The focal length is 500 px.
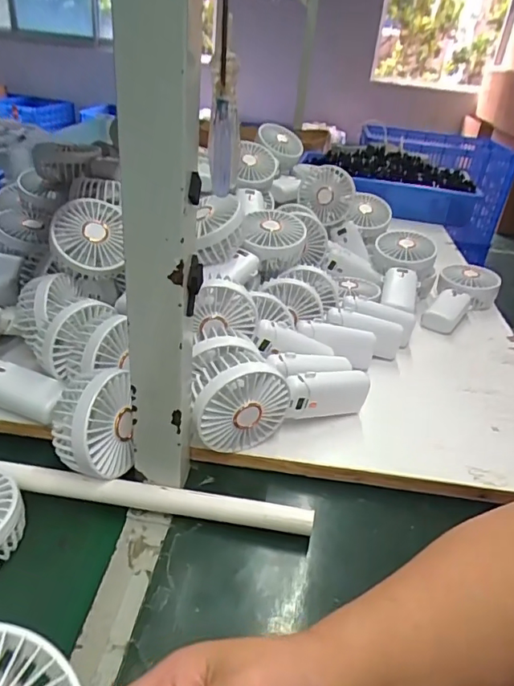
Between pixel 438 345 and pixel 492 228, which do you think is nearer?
pixel 438 345

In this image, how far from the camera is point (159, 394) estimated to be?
1.215ft

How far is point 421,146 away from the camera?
235.5 cm

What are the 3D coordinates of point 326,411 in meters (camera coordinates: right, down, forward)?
(0.068, 0.067, 0.491)

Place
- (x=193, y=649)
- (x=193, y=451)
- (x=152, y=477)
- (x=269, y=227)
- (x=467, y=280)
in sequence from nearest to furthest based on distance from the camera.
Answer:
1. (x=193, y=649)
2. (x=152, y=477)
3. (x=193, y=451)
4. (x=269, y=227)
5. (x=467, y=280)

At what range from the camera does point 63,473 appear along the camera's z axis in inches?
16.24

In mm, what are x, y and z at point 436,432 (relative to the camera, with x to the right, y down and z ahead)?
(181, 90, 508)

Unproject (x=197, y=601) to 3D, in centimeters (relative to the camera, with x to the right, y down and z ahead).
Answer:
(-4.1, 18.1, 35.4)

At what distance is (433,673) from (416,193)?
104.8 centimetres

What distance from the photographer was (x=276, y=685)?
230 millimetres

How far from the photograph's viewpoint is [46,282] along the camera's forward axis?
513mm

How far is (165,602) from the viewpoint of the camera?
13.73 inches

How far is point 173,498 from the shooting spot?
16.05 inches

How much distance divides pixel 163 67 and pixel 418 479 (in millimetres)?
378

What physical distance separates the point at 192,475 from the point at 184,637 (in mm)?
144

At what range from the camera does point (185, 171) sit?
29.0cm

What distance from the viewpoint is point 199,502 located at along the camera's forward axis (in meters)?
0.41

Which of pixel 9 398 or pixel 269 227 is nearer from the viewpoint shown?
pixel 9 398

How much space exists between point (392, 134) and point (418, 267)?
76.90 inches

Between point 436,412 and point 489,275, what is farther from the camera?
point 489,275

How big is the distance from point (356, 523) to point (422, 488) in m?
0.07

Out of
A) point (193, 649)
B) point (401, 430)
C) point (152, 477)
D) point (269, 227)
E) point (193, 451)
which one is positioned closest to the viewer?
point (193, 649)

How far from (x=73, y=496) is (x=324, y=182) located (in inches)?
22.17
